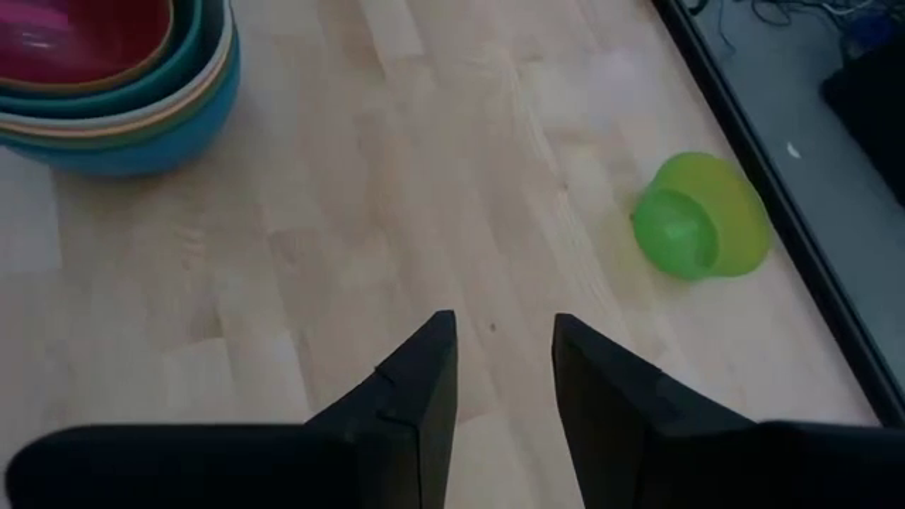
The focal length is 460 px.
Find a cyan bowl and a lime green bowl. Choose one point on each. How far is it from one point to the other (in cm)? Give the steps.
Cyan bowl: pixel (159, 84), depth ≈ 26.4 cm
Lime green bowl: pixel (699, 218), depth ≈ 44.6 cm
Difference in the image plane ≈ 41.5 cm
Depth difference = 44.6 - 26.4 = 18.2 cm
Straight-line distance = √(difference in the image plane² + depth difference²) = √(41.5² + 18.2²) = 45.3 cm
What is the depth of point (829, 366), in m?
0.431
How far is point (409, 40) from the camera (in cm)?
43.6
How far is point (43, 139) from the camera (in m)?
0.248
